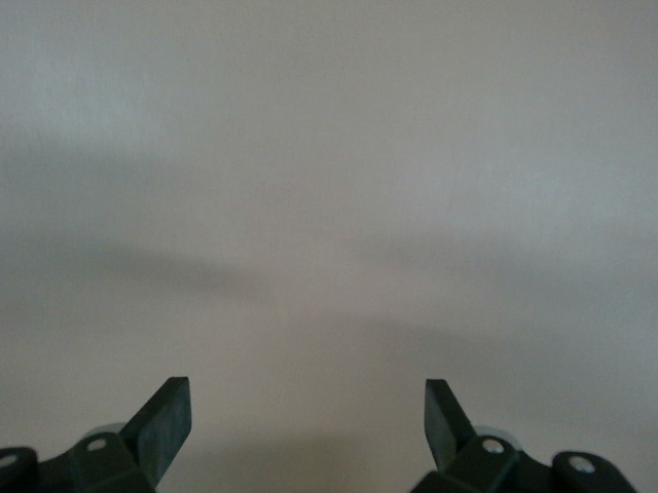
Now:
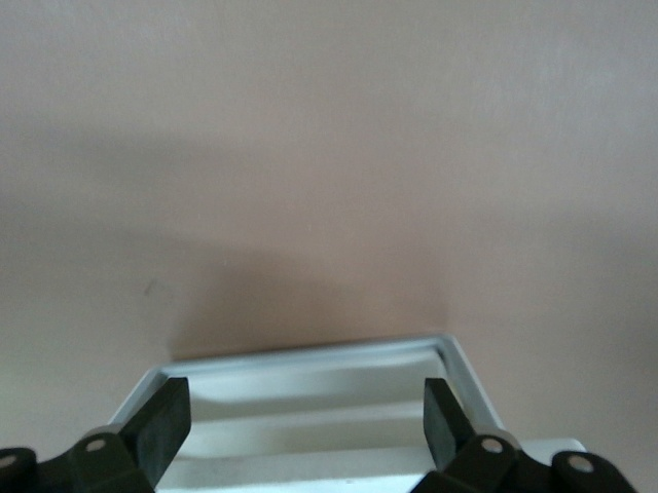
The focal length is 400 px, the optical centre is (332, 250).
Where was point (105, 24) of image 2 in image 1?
[182, 327]
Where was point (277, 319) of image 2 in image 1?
out of view
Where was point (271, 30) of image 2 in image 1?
[324, 337]
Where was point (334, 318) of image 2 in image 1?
out of view
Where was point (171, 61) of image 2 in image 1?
[236, 356]
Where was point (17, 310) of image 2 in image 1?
out of view
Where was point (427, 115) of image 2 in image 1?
hidden
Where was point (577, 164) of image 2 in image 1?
[557, 432]
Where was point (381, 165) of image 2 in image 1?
[406, 435]
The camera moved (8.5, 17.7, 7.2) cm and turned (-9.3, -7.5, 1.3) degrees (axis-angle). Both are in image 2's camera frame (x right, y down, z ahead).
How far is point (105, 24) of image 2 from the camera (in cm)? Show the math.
In image 1: (182, 327)
Lens distortion: small
With the camera's turn undone = (182, 327) rotated by (9.3, 7.5, -1.3) degrees = (242, 262)
Shift in y = 262 - 24 = 238 px
Pixels from centre = 262 - 250 = 12 px
Depth = (focal length × move down - pixels from centre × move ahead) / shift = (400 × 17.7 - 12 × 7.2) / 238 = (7080 - 86.4) / 238 = 6993.6 / 238 = 29.4 cm
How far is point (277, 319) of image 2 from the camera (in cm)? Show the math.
In image 1: out of view, so can't triangulate
Estimated depth ≈ 36.4 cm
